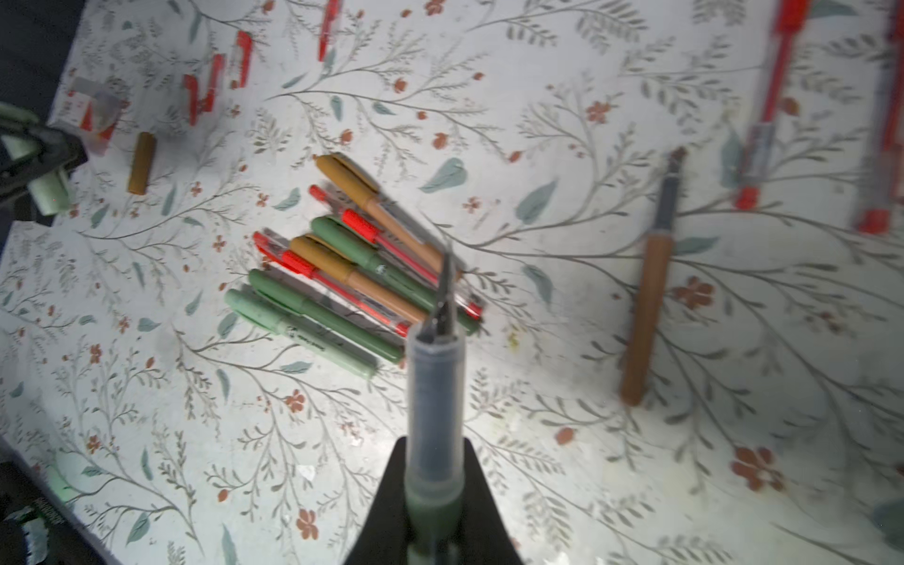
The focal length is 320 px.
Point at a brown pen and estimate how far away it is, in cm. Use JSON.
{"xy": [651, 293], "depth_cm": 15.6}
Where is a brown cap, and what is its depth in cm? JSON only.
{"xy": [141, 163], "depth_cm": 31.0}
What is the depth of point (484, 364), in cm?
18.7
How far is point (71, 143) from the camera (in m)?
0.192
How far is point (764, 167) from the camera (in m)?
0.154
